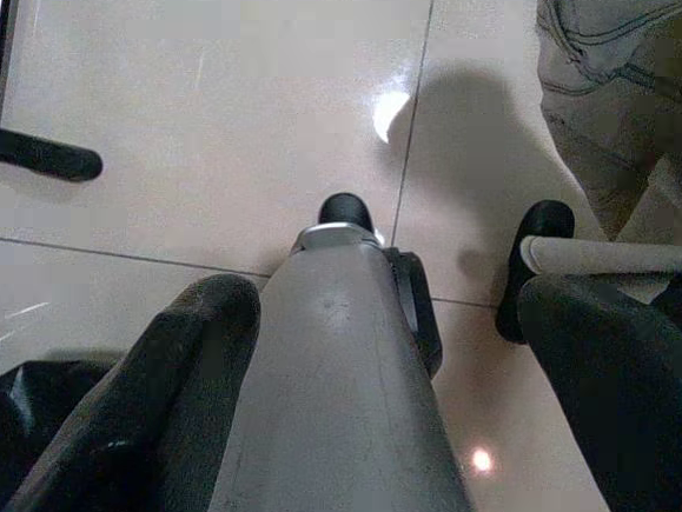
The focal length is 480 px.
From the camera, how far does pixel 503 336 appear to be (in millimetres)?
621

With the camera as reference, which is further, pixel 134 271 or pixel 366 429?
pixel 134 271

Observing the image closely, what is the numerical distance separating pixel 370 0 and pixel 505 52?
17.9 centimetres

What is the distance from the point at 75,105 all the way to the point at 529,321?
64.5 cm

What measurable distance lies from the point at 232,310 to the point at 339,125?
0.53 m

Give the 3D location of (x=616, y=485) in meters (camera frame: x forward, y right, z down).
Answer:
(0.074, 0.043, 0.036)

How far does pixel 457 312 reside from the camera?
0.62 m

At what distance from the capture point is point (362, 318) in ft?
0.57

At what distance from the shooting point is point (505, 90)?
58.2 cm

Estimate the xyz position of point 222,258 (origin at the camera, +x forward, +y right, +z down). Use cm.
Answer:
(62.3, -15.4, 0.3)

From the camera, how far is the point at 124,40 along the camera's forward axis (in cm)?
58.0

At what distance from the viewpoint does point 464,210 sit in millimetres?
607

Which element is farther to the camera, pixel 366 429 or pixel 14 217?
pixel 14 217

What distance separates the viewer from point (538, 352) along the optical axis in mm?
100

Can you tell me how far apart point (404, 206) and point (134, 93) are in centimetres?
36.4

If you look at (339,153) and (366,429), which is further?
(339,153)

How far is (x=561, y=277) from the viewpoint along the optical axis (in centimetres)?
9.5

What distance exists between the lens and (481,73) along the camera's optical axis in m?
0.58

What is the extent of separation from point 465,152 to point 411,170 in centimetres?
7.2

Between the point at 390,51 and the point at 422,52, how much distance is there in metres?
0.04

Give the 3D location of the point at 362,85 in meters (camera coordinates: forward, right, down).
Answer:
(0.586, 0.026, -0.212)
